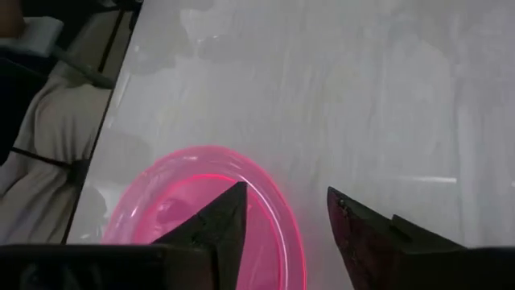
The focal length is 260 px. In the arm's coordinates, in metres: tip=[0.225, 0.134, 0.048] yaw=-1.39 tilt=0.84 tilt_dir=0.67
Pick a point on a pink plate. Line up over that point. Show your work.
Pink plate: at (175, 188)
Spot straight below the gripper: (316, 204)
Error right in the picture ≈ -0.103 m
Error up in the picture ≈ 0.018 m
Picture right, in the arm's axes = (cos(yaw), sin(yaw)) = (cos(-1.39), sin(-1.39)) = (0.180, -0.984)
Picture up, in the arm's axes = (-sin(yaw), cos(yaw)) = (0.984, 0.180)
Move = error right × picture right + error up × picture up = -0.103 × (0.180, -0.984) + 0.018 × (0.984, 0.180) = (-0.001, 0.105) m
Goal = tip + move = (0.225, 0.134) + (-0.001, 0.105) = (0.224, 0.239) m
Distance to move = √((-0.001)² + 0.105²) = 0.105 m
Lined up before moving (within 0.02 m)? 0.105 ≥ 0.02, so no
